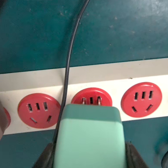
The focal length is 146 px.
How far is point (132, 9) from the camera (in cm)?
12.0
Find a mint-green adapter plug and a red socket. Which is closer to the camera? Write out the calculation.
Mint-green adapter plug: pixel (88, 123), depth ≈ 9.0 cm
Red socket: pixel (91, 95), depth ≈ 11.8 cm
Depths: 9.0 < 11.8
Closer: mint-green adapter plug
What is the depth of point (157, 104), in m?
0.13
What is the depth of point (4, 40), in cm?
12.2
